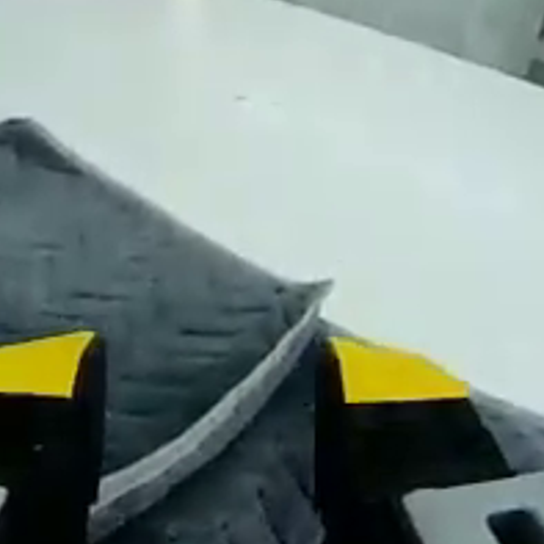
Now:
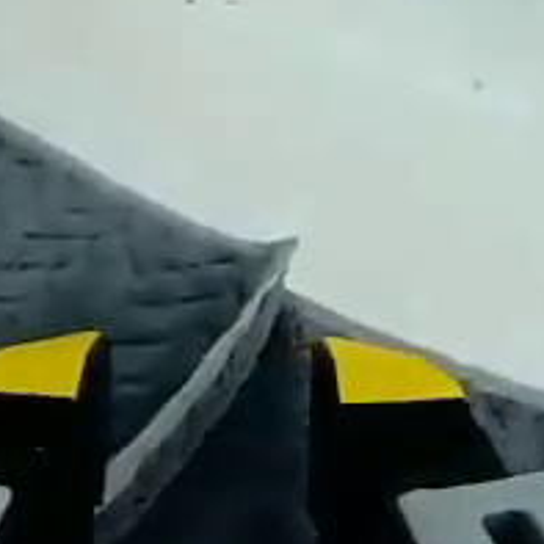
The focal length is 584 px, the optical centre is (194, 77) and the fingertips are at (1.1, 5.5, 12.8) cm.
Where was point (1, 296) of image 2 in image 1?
[116, 296]
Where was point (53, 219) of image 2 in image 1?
[149, 249]
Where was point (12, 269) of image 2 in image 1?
[123, 279]
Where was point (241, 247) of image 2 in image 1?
[287, 284]
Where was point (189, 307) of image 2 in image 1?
[245, 325]
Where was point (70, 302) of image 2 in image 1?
[162, 308]
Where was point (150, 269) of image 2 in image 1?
[219, 293]
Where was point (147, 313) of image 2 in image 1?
[214, 327]
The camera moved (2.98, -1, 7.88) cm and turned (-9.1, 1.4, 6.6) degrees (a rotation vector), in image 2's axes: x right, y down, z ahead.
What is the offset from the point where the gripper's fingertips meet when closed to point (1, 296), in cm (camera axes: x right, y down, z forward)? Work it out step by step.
Match in image 1: (116, 296)
Lens distortion: too large to triangulate
Depth ≈ 16.6 cm
Right of the camera ≈ -6.0 cm
Down from the camera ≈ 6.9 cm
From the fingertips = (right, down, depth) - fingertips = (-6.0, 6.9, 16.6) - (1.1, 5.5, 12.8) = (-7.1, 1.4, 3.8) cm
If I closed now, would that point be between the fingertips? no
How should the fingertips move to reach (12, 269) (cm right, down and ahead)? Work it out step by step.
Match in image 1: (123, 279)
Lens distortion: too large to triangulate
Depth ≈ 17.7 cm
Right of the camera ≈ -5.9 cm
Down from the camera ≈ 6.3 cm
From the fingertips = (right, down, depth) - fingertips = (-5.9, 6.3, 17.7) - (1.1, 5.5, 12.8) = (-7.0, 0.8, 4.9) cm
If I closed now, would that point be between the fingertips? no
